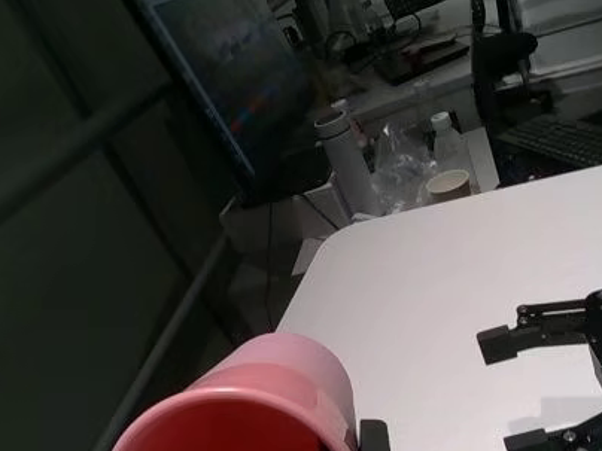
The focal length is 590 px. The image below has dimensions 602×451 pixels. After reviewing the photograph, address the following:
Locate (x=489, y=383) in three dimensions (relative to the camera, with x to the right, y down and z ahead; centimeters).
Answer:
(14.6, 12.2, 43.7)

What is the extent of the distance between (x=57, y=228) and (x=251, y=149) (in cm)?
39.0

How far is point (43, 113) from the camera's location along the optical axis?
3.866 feet

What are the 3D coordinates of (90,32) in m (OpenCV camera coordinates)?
(-0.481, -0.441, 1.388)

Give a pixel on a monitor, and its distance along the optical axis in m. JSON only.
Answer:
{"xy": [222, 52], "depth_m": 1.136}

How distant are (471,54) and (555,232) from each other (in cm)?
105.6

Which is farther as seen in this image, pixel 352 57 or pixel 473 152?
pixel 352 57

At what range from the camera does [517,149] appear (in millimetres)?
1273

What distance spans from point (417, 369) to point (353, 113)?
1088 mm

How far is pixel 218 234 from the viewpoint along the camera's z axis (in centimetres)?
156.4

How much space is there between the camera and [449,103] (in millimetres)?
1408

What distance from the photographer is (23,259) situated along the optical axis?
100.4 cm

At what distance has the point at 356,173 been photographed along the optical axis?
111.2cm

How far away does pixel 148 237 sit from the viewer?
135.0cm

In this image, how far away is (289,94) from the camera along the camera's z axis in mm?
1426

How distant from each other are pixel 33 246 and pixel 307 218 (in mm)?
510

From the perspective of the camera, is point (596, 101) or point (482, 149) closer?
point (482, 149)

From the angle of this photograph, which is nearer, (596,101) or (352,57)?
(352,57)
